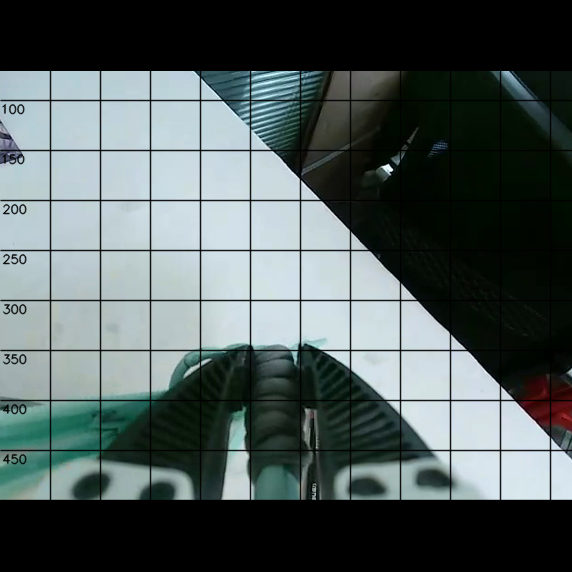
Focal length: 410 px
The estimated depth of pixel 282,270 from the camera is 43.1 cm.
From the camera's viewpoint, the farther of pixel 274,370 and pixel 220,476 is pixel 274,370.
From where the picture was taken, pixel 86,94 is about 47.2 cm away.
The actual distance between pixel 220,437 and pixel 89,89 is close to 50.6 cm.
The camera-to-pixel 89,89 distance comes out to 47.7 cm.
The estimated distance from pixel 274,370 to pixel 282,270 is 30.6 cm.
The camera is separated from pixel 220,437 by 9.5 cm.
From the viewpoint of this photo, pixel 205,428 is 9.4 cm away.
